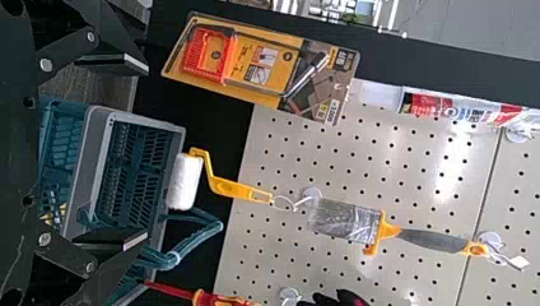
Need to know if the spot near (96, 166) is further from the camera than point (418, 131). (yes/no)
no
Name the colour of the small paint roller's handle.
Yellow-orange
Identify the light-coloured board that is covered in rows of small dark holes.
A pegboard
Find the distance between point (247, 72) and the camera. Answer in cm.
about 41.2cm
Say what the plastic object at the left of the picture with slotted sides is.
It is a plastic shopping basket.
